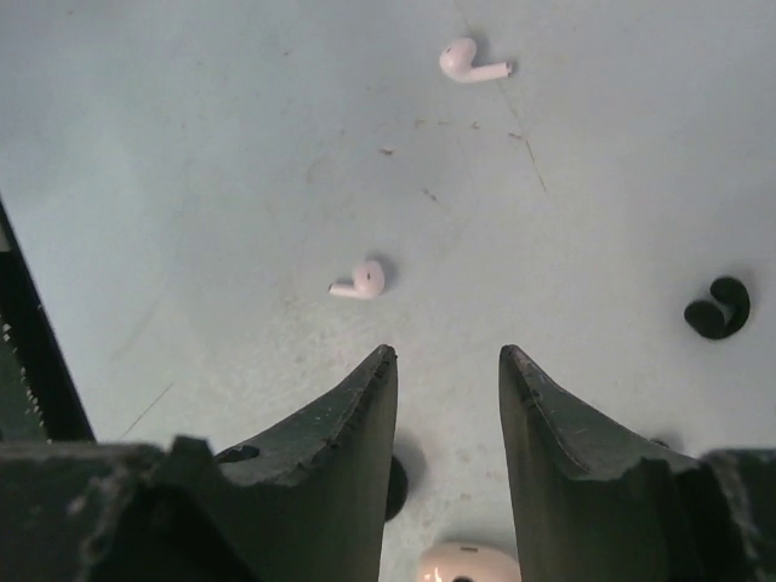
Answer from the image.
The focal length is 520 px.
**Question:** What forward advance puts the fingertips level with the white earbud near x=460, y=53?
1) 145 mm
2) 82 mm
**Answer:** 1

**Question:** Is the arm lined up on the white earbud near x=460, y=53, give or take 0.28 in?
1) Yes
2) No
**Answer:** 2

